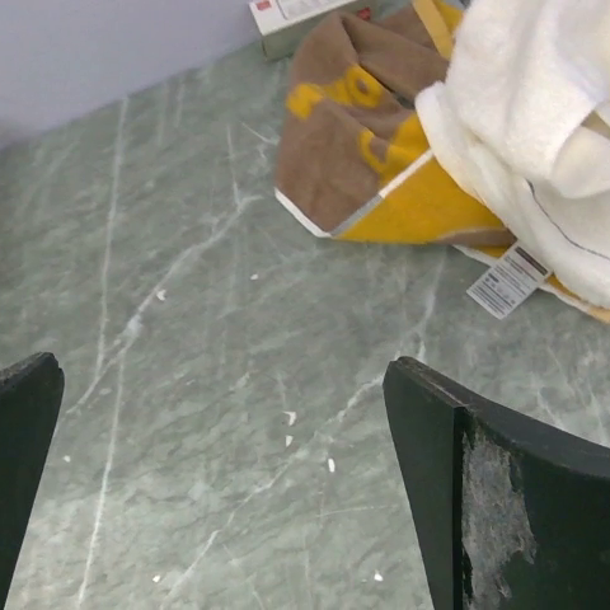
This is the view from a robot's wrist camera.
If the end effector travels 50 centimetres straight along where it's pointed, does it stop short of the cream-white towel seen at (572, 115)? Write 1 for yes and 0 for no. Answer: 0
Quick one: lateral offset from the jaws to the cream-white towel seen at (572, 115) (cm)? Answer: right 19.2
